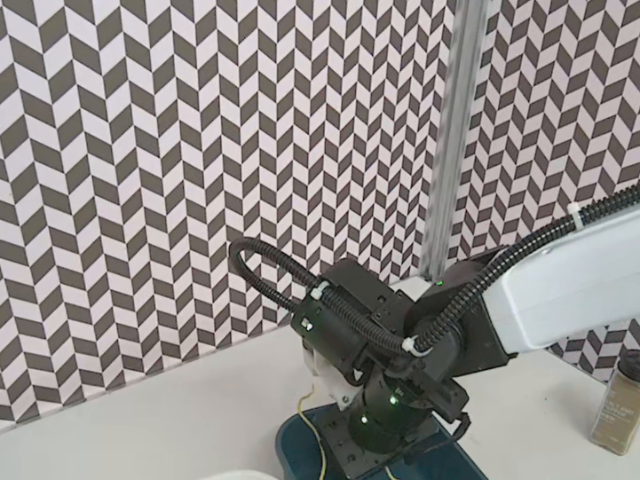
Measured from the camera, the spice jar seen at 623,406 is 63 centimetres away.
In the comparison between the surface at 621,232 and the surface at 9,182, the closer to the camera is the surface at 621,232.
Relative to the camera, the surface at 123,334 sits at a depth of 70 centimetres.
